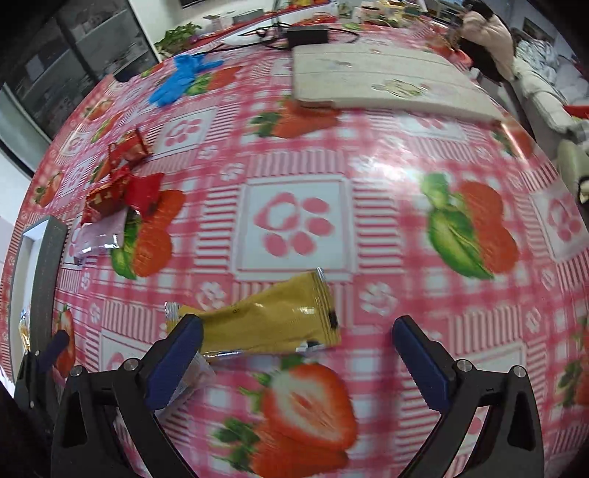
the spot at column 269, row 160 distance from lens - 15.6 centimeters
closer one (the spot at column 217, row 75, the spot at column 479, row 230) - the spot at column 479, row 230
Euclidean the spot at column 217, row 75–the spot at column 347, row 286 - 32.9 centimeters
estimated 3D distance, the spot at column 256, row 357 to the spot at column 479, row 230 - 16.3 centimeters
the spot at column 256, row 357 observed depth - 11.2 centimeters
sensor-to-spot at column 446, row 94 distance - 15.8 centimeters
